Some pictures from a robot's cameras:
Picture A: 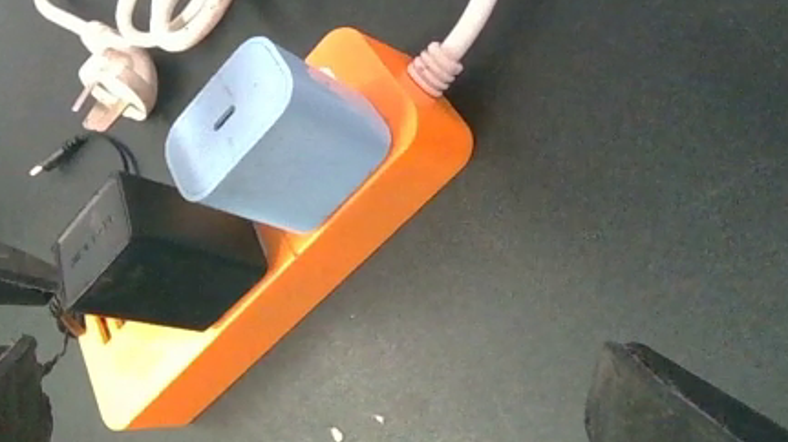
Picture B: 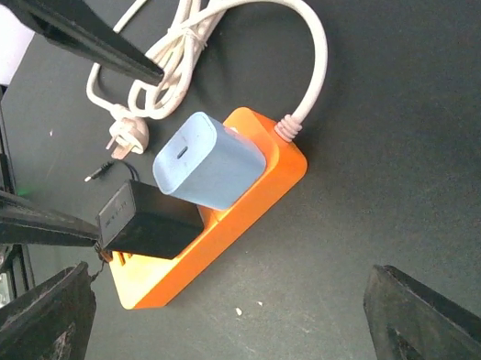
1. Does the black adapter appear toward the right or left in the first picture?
left
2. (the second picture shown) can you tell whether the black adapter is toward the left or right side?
left
